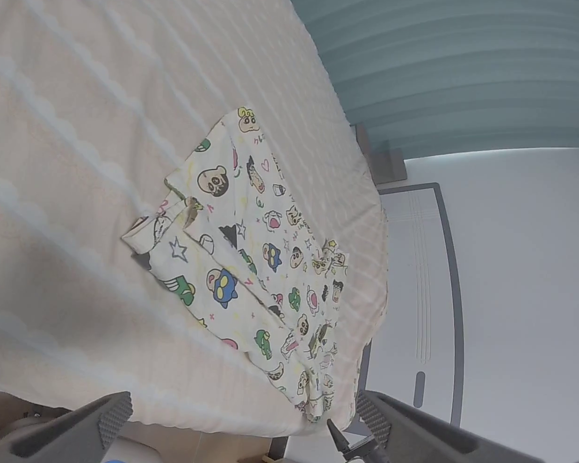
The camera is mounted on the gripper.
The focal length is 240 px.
Prompt: Need the farther of the surface at column 349, row 241 and the surface at column 340, row 119 from the camera.
1: the surface at column 349, row 241
2: the surface at column 340, row 119
Response: 2

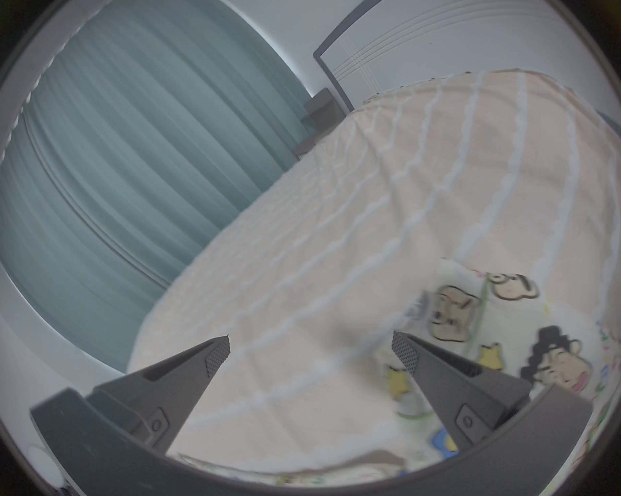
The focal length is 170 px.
Prompt: Need the farther of the surface at column 169, row 243 and the surface at column 317, row 225 from the camera.
1: the surface at column 169, row 243
2: the surface at column 317, row 225
Response: 1

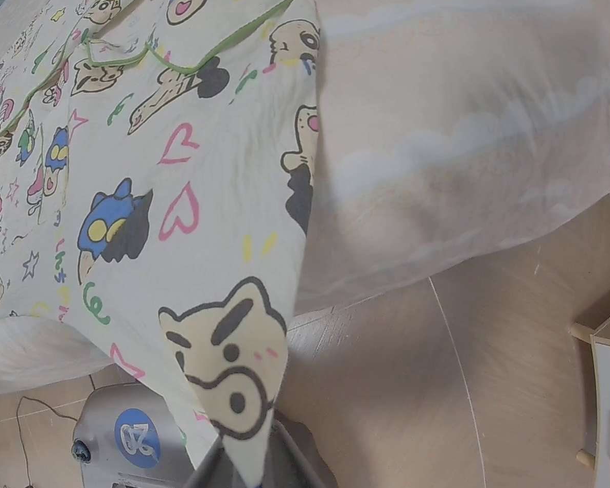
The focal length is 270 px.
Prompt: Need the farther of the surface at column 124, row 143 and the surface at column 28, row 160 from the camera.
1: the surface at column 28, row 160
2: the surface at column 124, row 143
Response: 1

